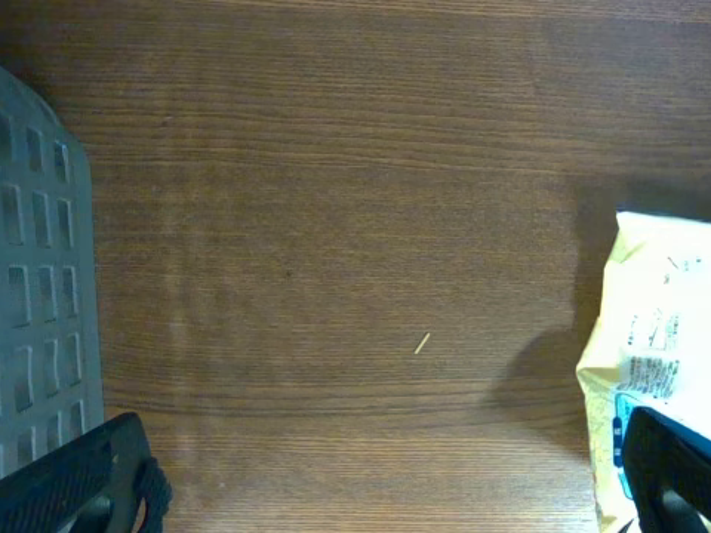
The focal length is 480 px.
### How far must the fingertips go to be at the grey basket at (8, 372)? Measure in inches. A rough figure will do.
8 inches

